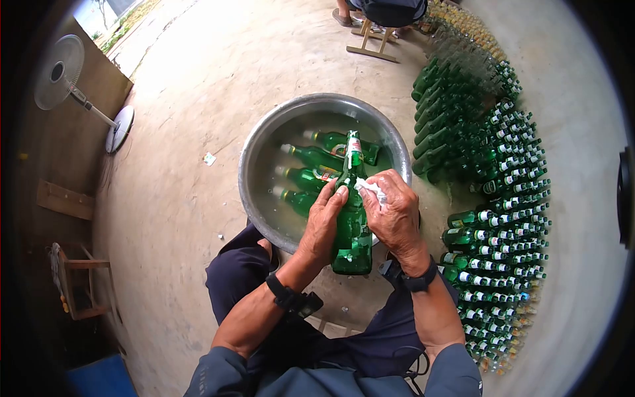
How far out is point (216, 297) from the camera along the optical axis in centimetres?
30.1

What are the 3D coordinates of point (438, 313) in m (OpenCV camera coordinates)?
(0.184, 0.183, 0.252)

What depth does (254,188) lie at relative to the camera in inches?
20.96

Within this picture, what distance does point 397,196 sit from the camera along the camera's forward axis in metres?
0.26

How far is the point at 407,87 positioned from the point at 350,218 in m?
1.00

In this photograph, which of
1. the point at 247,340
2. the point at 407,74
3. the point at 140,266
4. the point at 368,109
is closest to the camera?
the point at 247,340

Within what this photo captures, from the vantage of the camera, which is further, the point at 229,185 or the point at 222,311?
the point at 229,185

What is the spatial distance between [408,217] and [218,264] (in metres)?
0.32

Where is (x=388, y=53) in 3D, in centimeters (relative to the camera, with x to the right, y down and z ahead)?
(38.6, -87.3, 94.1)

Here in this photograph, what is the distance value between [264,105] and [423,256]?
0.93 meters

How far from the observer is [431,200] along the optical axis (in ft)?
2.76

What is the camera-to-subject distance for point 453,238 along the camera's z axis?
0.75m

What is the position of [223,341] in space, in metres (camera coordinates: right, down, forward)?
(-0.163, 0.230, 0.239)

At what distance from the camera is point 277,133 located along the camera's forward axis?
590 mm

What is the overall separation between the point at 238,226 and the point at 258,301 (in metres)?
0.58

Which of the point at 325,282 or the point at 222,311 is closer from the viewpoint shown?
the point at 222,311

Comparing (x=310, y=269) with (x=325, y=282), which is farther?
(x=325, y=282)

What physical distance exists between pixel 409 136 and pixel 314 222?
2.624 feet

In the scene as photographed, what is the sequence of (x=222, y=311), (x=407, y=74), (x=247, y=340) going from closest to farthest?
(x=247, y=340) < (x=222, y=311) < (x=407, y=74)

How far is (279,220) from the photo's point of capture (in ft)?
1.77

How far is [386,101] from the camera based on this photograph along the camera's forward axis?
914 mm

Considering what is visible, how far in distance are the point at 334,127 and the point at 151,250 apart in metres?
1.04

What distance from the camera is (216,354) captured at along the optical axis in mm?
214
